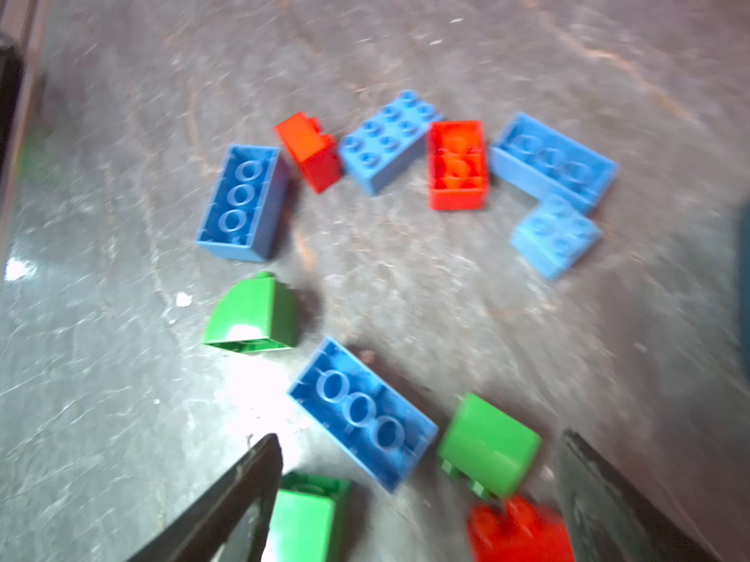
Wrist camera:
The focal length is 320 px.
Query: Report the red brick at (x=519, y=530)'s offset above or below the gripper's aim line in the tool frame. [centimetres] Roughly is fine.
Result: In the end effector's frame, the vertical correction needed to align with the red brick at (x=519, y=530) is 5 centimetres down.
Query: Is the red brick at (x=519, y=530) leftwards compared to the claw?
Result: No.
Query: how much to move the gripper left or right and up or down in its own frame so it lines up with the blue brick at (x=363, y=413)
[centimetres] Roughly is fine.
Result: The in-plane displacement from the gripper axis to the blue brick at (x=363, y=413) amounts to 2 centimetres to the left and 4 centimetres down.
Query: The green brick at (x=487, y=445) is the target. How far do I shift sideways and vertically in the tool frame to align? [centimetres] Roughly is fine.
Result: Move the gripper 3 centimetres to the right and 3 centimetres down.
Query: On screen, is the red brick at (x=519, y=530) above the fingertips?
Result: No.
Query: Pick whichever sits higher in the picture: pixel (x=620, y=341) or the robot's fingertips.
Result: Pixel (x=620, y=341) is higher in the picture.
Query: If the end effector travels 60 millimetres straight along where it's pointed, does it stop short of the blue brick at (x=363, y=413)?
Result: No.
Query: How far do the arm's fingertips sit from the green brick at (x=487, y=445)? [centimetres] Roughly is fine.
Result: About 5 centimetres straight-line.
